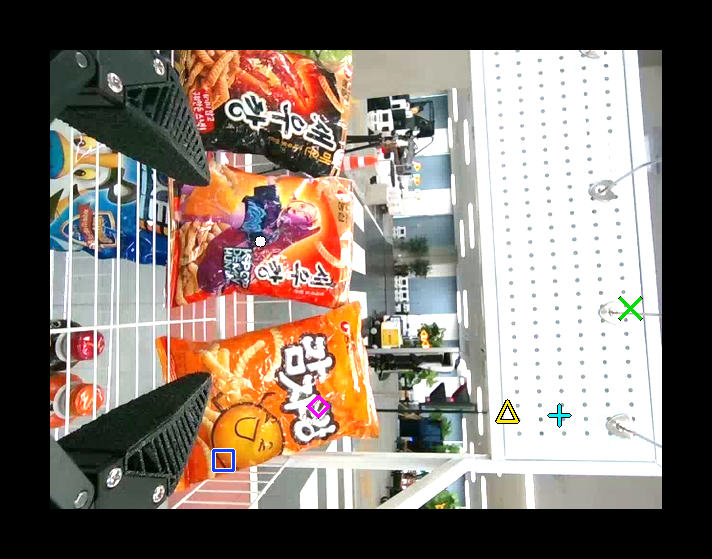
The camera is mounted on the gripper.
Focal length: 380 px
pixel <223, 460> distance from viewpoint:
40 cm
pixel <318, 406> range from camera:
43 cm
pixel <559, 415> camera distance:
44 cm
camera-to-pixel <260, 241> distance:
43 cm
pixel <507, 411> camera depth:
45 cm
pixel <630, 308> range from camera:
44 cm
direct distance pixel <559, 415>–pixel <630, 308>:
15 cm
